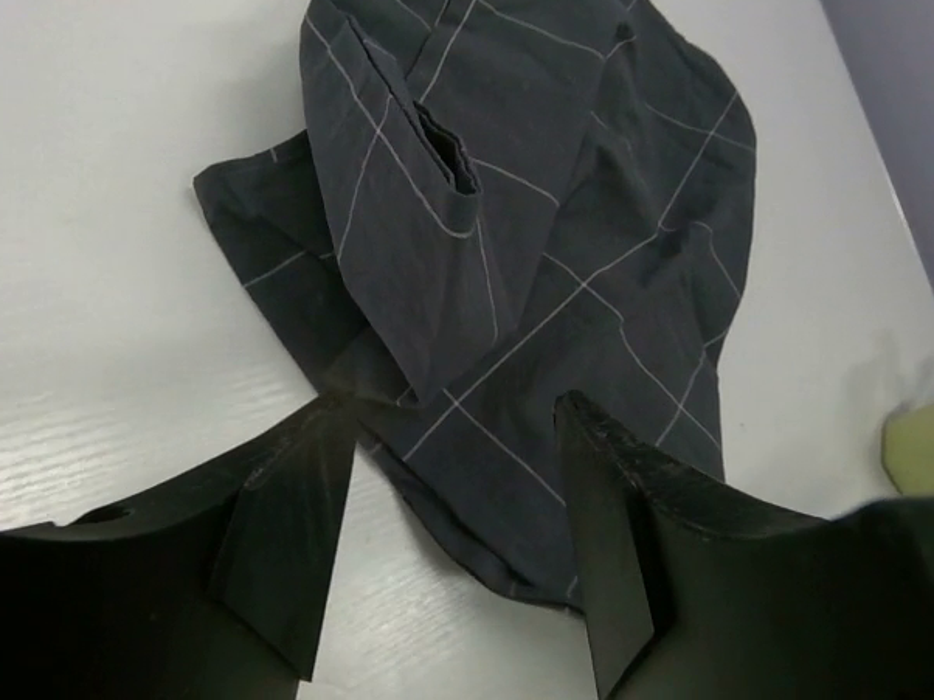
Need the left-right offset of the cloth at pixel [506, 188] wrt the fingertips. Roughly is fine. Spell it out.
two centimetres right
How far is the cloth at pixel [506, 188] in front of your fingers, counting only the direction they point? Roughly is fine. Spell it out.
sixteen centimetres
